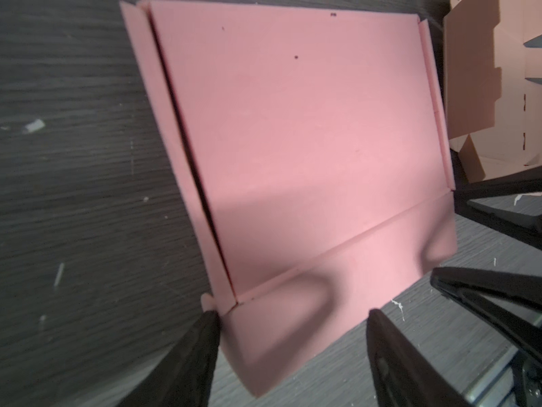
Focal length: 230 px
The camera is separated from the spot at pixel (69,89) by 10.2 centimetres.
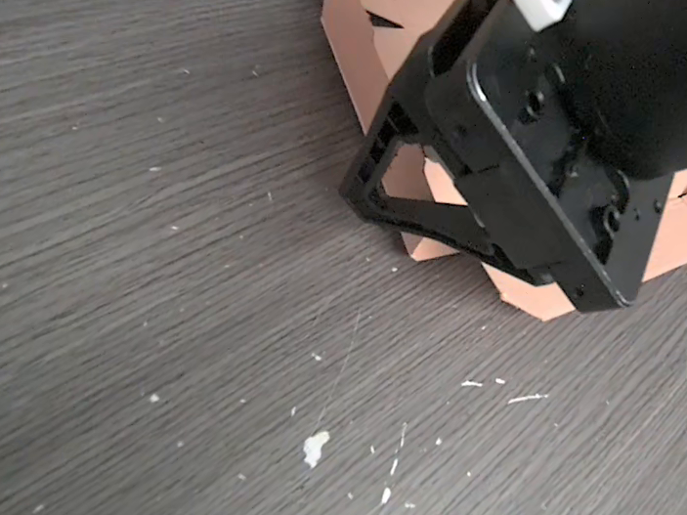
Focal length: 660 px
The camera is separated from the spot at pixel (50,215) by 21.3 centimetres.
